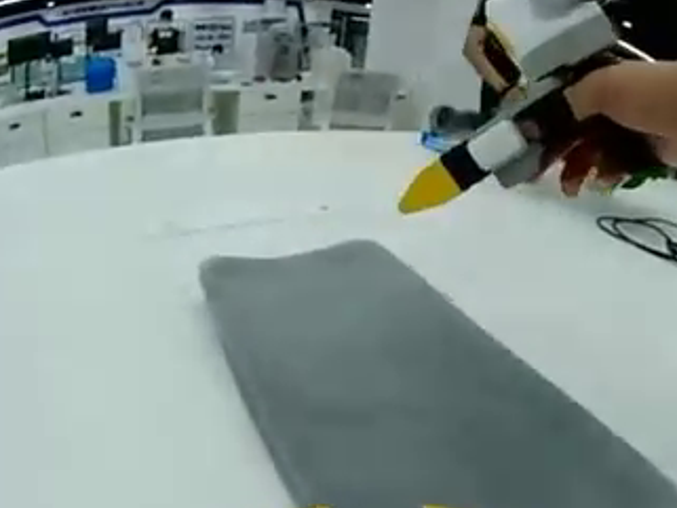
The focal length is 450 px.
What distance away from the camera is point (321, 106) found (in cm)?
302.6

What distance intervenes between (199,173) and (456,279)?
48.9 centimetres

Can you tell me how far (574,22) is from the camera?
210mm

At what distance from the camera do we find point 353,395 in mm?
255

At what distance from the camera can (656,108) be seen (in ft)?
0.63

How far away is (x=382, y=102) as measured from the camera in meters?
3.05

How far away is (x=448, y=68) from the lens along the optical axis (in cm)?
342.9

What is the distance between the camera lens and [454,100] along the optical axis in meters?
3.40

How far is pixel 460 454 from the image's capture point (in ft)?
0.69

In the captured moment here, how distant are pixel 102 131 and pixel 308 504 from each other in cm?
279.0

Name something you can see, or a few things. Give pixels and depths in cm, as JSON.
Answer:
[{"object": "towel", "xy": [410, 407], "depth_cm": 24.5}]

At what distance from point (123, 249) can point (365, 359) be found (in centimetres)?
30.8

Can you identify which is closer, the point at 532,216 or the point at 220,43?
the point at 532,216

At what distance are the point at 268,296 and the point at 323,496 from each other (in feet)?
0.63

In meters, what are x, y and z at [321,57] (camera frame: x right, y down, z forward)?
(-0.177, -1.617, 3.440)

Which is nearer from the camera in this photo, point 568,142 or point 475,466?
point 475,466

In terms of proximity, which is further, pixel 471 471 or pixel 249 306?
pixel 249 306

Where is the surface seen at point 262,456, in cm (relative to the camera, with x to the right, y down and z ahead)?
(-4.4, 10.7, 22.1)
